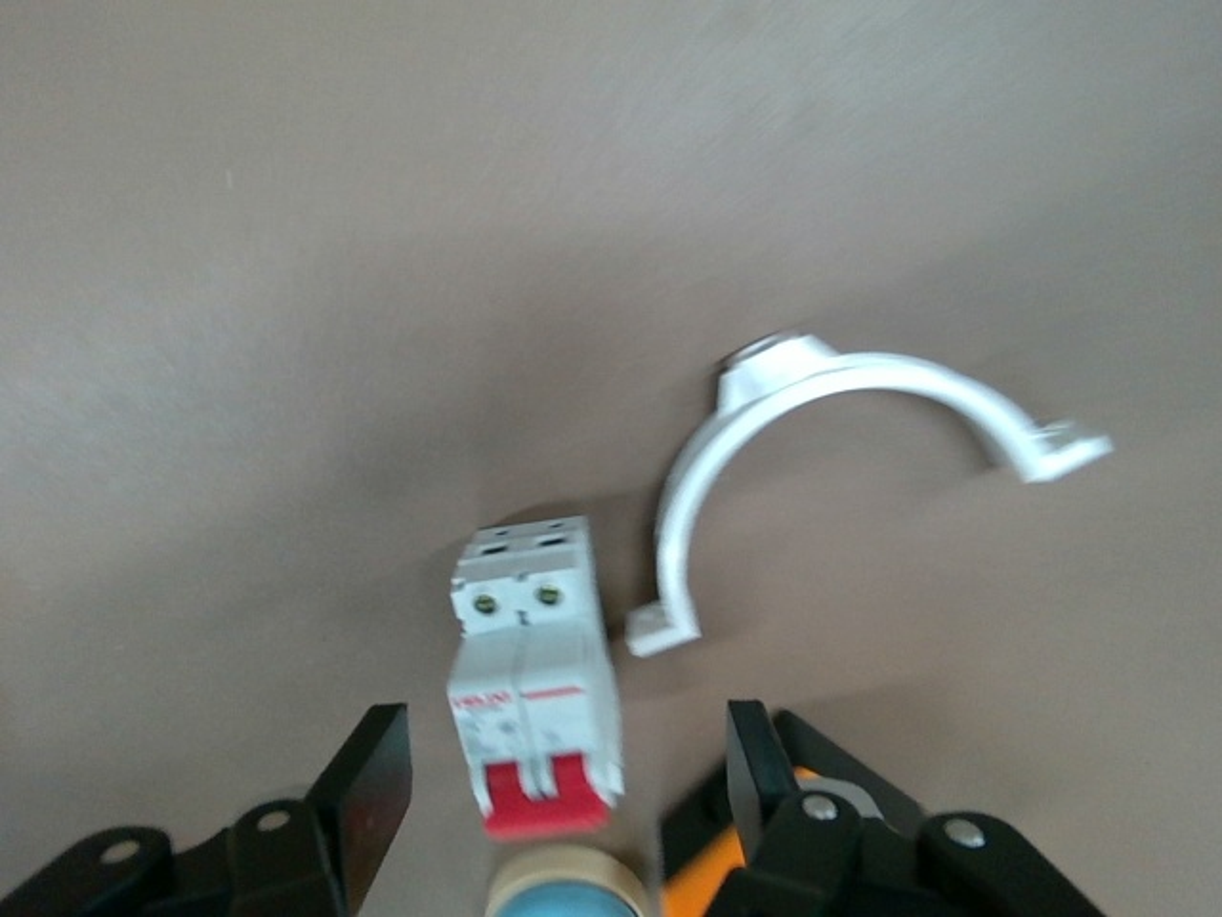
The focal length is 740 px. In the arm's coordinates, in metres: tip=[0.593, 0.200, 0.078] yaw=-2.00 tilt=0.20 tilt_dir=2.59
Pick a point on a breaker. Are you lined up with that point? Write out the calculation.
Breaker: at (531, 679)
Going straight down, the gripper lands at: (574, 665)
Error right in the image ~ -0.011 m
Error up in the image ~ -0.003 m
Image right, in the arm's axes = (cos(yaw), sin(yaw)) = (cos(-2.00), sin(-2.00)) = (-0.416, -0.909)
Image up, in the arm's axes = (-sin(yaw), cos(yaw)) = (0.909, -0.416)
Move = error right * image right + error up * image up = -0.011 * (-0.416, -0.909) + (-0.003) * (0.909, -0.416) = (0.002, 0.011) m
Target = tip + move = (0.593, 0.200) + (0.002, 0.011) = (0.595, 0.211) m
Length of the move = sqrt(0.002**2 + 0.011**2) = 0.011 m
Lined up (within 0.02 m)? 0.011 < 0.02, so yes
